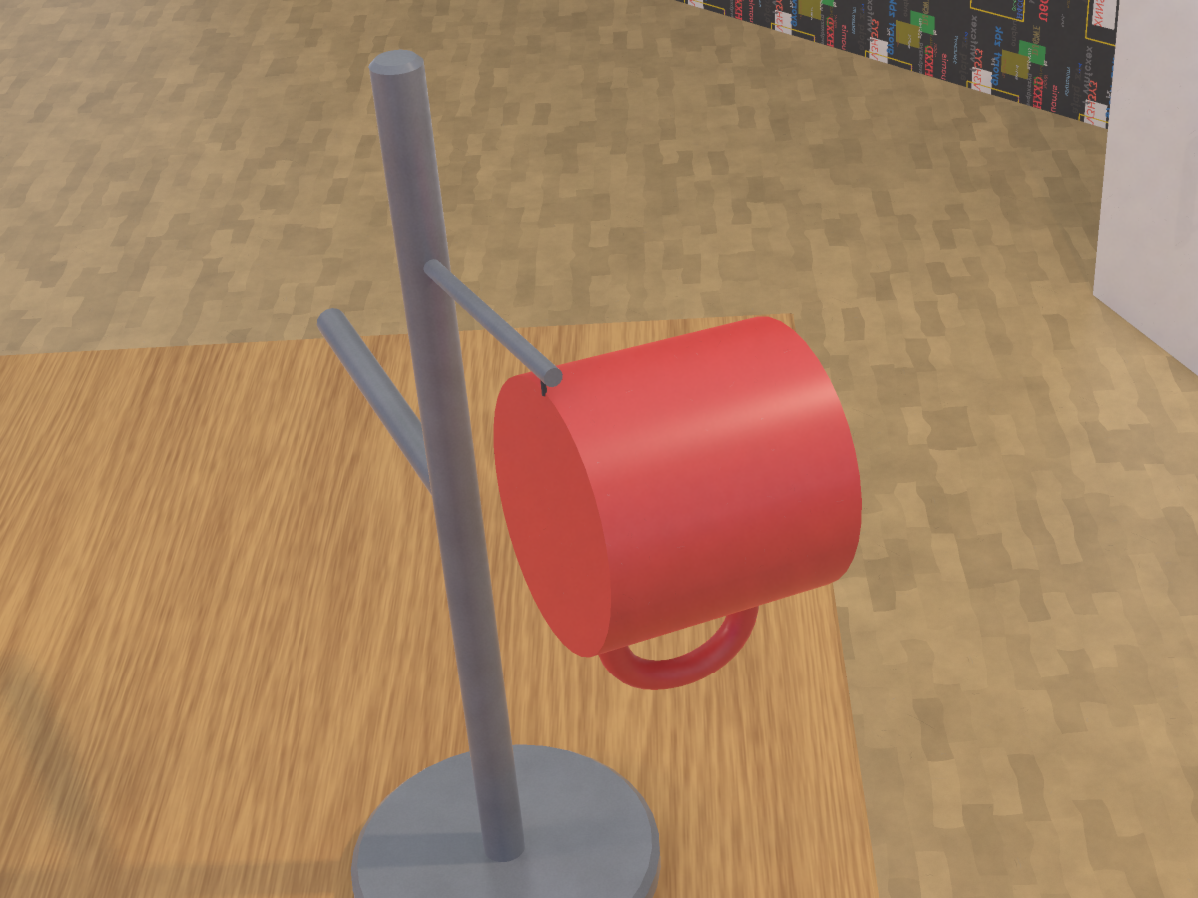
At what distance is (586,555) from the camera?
1.733 feet

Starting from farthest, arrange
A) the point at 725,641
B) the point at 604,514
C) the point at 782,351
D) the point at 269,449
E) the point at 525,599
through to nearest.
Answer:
the point at 269,449 → the point at 525,599 → the point at 725,641 → the point at 782,351 → the point at 604,514

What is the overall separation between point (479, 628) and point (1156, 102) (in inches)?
73.26

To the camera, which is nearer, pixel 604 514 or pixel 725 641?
pixel 604 514

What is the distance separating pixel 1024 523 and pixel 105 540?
139.7 cm

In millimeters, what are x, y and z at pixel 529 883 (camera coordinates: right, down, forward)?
(-28, 173, 734)

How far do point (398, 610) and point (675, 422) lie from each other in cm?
41.0

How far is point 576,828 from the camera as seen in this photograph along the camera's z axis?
757 mm

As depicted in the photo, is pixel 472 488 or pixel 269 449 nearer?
pixel 472 488

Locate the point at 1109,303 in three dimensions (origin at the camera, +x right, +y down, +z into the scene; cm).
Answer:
(69.8, -19.9, 253.1)

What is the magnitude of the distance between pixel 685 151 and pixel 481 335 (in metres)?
1.985

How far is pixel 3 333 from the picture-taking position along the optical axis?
2.697 m

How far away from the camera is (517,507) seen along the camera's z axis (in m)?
0.576

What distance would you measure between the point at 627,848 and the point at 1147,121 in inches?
71.88

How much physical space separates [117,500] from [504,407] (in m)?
0.499

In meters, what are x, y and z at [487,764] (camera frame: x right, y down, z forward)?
(-0.043, 0.122, 0.715)

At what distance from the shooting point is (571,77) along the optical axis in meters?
3.344

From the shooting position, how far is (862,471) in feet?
7.408

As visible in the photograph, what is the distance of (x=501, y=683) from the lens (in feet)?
2.293

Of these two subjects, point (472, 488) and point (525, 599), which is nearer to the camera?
point (472, 488)

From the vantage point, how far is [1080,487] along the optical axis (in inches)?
86.60

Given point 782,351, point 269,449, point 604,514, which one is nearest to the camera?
point 604,514

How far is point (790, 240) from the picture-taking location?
276.6 cm
